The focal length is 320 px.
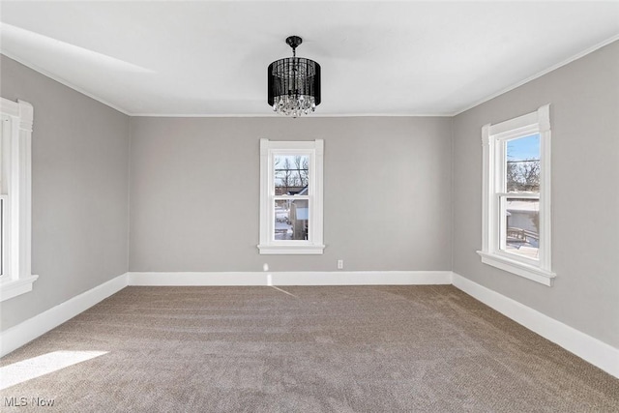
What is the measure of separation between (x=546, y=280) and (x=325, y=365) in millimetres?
2156

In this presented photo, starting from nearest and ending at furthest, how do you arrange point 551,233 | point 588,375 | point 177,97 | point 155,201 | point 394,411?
point 394,411 < point 588,375 < point 551,233 < point 177,97 < point 155,201

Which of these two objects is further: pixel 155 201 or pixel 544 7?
pixel 155 201

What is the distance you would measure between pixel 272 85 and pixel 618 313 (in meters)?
3.06

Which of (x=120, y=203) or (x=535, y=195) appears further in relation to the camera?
(x=120, y=203)

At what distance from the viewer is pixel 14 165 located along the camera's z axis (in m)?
2.69

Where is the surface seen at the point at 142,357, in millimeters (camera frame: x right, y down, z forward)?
(-1336, 1208, 2578)

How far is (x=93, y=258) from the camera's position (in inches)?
149

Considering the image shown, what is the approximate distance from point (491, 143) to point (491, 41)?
1662 mm

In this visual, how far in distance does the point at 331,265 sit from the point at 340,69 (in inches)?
107

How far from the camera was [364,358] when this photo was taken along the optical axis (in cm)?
259

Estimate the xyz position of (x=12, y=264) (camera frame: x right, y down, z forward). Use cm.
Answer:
(-251, 49, 272)

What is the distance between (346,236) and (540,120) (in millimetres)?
2626

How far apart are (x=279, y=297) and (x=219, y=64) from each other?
2754mm

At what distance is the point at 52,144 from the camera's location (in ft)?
10.2

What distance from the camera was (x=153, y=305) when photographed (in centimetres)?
379

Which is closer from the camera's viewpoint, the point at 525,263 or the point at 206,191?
the point at 525,263

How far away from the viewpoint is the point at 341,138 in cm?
462

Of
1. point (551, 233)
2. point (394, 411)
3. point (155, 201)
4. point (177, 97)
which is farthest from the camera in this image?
point (155, 201)

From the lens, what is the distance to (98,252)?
3.88 meters

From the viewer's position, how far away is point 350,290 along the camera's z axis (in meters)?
4.39

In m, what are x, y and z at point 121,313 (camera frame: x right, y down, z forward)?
(-2.05, 1.17, 3.51)

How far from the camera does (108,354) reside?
8.57 feet
